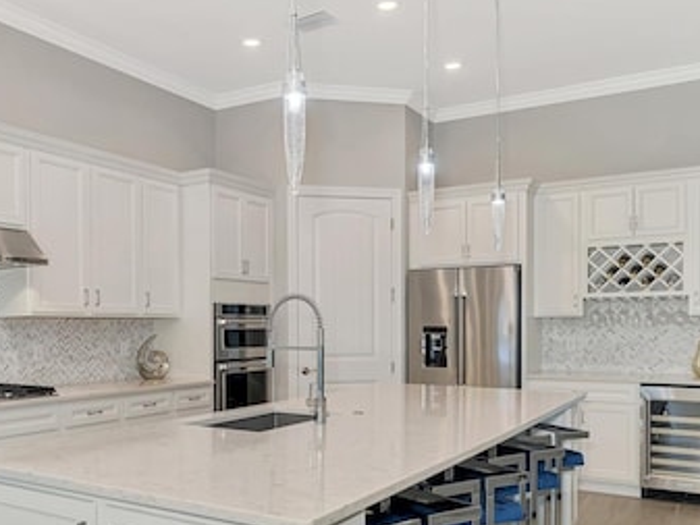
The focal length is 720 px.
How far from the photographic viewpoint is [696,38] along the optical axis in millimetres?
5292

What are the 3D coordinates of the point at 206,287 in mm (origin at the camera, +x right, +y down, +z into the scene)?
(-1039, 182, 5129)

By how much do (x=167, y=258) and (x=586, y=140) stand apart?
11.6 feet

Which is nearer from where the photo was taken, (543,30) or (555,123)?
(543,30)

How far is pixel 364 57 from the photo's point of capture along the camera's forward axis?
5422 mm

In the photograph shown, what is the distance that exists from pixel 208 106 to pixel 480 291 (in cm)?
275

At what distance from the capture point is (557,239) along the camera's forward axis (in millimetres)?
5910

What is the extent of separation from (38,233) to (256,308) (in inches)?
75.0

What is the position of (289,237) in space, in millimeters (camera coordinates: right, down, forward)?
(-496, -193, 5820)

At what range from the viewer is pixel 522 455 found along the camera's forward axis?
9.55 ft

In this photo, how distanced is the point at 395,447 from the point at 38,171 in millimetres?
2931

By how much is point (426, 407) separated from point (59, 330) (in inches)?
102

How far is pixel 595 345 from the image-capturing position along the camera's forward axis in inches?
242

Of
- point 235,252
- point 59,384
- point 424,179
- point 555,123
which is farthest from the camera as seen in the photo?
point 555,123

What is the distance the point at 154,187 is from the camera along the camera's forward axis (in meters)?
5.05

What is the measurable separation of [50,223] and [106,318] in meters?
0.87

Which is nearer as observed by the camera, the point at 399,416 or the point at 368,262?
the point at 399,416

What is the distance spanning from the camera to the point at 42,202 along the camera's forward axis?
418cm

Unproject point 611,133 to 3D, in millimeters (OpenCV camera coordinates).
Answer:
(2067, -1009, 6166)

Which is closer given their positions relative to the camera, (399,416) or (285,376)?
(399,416)

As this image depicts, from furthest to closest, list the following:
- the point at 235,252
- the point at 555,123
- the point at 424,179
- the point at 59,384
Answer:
the point at 555,123, the point at 235,252, the point at 59,384, the point at 424,179

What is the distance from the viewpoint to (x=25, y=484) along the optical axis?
1.92 metres

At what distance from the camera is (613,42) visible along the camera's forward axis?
5.32m
